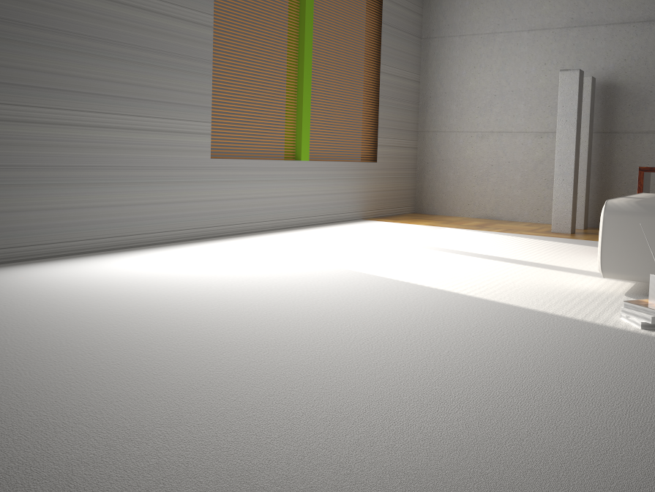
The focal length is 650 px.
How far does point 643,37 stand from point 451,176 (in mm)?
2719

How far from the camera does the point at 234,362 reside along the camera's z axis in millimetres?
2264

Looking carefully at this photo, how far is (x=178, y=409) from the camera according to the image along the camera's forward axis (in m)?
1.84

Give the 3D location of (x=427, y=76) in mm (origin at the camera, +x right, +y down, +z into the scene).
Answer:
(1308, -2225, 8328)

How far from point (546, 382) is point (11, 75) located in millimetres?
3464

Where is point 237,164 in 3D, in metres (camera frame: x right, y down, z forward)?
(-0.78, -0.71, 5.62)

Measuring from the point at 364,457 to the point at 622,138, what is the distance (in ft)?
21.7

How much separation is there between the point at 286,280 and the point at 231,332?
1.11 meters

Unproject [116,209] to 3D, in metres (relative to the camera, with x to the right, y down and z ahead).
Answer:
(-1.49, -0.26, 4.62)

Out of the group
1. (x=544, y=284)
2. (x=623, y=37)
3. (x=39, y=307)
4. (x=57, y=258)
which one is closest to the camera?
(x=39, y=307)

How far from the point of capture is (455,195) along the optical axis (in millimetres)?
8281

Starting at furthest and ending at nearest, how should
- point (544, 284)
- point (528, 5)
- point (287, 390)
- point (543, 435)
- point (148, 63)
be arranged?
point (528, 5) → point (148, 63) → point (544, 284) → point (287, 390) → point (543, 435)

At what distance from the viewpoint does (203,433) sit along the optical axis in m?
1.69

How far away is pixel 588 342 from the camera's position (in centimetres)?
262

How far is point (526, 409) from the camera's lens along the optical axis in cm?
190

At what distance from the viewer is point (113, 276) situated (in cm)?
370

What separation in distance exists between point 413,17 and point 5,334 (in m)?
6.83

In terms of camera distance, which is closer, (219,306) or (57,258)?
(219,306)

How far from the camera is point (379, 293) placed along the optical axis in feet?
11.3

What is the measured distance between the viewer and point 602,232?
358 cm

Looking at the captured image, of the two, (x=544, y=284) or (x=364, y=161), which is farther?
(x=364, y=161)

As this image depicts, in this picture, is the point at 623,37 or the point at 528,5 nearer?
the point at 623,37

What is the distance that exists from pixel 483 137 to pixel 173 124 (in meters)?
4.39
